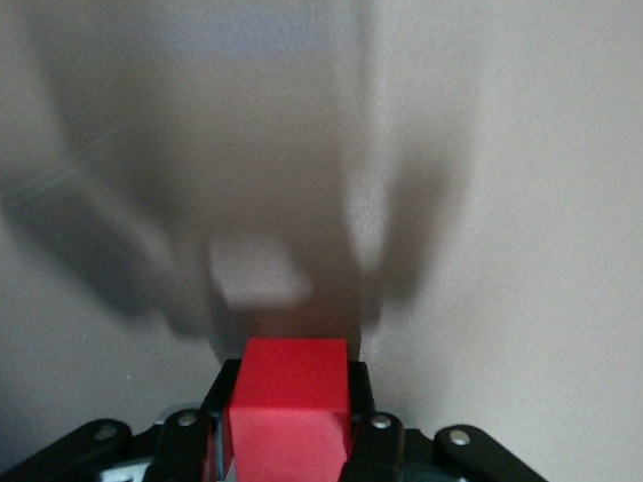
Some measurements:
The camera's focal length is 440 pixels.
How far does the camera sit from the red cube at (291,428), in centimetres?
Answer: 12.5 cm
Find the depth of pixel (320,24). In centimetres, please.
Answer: 11.9 cm
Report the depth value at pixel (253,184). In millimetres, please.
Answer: 139 mm
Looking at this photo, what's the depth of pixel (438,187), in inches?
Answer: 5.5 in
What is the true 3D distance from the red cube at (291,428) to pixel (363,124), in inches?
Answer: 3.5 in
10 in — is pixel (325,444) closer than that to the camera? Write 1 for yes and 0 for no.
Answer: 1
